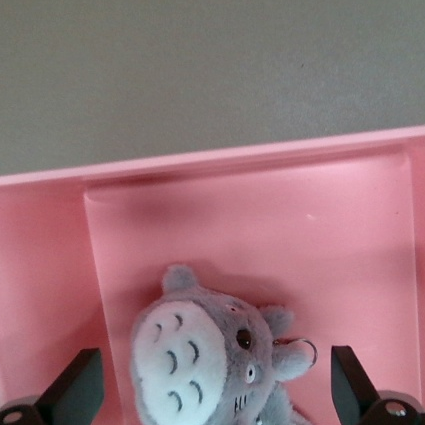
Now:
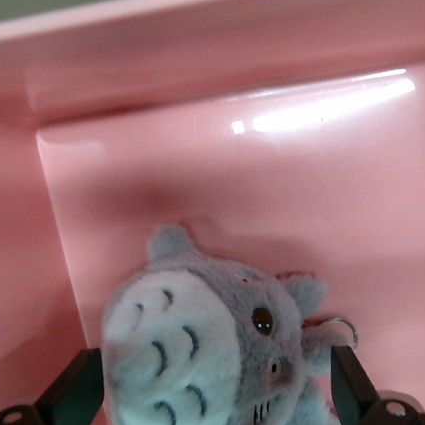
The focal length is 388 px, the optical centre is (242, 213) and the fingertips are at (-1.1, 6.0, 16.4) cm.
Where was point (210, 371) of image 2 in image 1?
[206, 372]
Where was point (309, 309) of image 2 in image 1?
[279, 331]
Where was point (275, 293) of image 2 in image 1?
[254, 319]
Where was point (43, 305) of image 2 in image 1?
[82, 313]
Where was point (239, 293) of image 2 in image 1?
[228, 319]
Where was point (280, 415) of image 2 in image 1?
[254, 407]
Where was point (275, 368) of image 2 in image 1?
[251, 373]
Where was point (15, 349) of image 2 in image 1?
[63, 342]
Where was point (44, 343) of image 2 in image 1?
[79, 337]
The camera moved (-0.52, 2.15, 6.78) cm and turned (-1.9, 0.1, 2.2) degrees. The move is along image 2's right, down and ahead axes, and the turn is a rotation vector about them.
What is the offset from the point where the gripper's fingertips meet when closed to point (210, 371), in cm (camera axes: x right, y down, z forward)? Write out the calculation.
In image 1: (206, 372)
Lens distortion: small, but the shift is too small to rely on once the turn is undone
Depth by eye ~ 13.5 cm
Right of the camera = (x - centre x) * depth / focal length = (210 - 242) * 13.5 / 388 = -1.1 cm
Down from the camera = (y - centre y) * depth / focal length = (371 - 213) * 13.5 / 388 = 5.5 cm
Offset = (right, down, depth) - fingertips = (-1.1, 5.5, 13.5) - (-1.1, 6.0, 16.4) = (0.0, -0.5, -2.9) cm
Between the fingers? maybe
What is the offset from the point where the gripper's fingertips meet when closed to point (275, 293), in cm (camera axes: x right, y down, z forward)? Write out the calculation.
In image 1: (254, 319)
Lens distortion: small
Without the rotation = (254, 319) rotated by (1.9, -0.1, -2.2) degrees = (257, 305)
Shift in x = 257 - 275 = -18 px
Pixels from centre = 257 - 242 = 15 px
Depth = (focal length * move right - pixels from centre * move ahead) / shift = (388 * (-0.52) - 15 * 6.78) / (-18) = (-201.76 - 101.7) / (-18) = -303.46 / (-18) = 16.9 cm
Right of the camera = (x - centre x) * depth / focal length = (275 - 242) * 16.9 / 388 = 1.4 cm
Down from the camera = (y - centre y) * depth / focal length = (293 - 213) * 16.9 / 388 = 3.5 cm
Offset = (right, down, depth) - fingertips = (1.4, 3.5, 16.9) - (-1.1, 6.0, 16.4) = (2.5, -2.5, 0.5) cm
Between the fingers? no
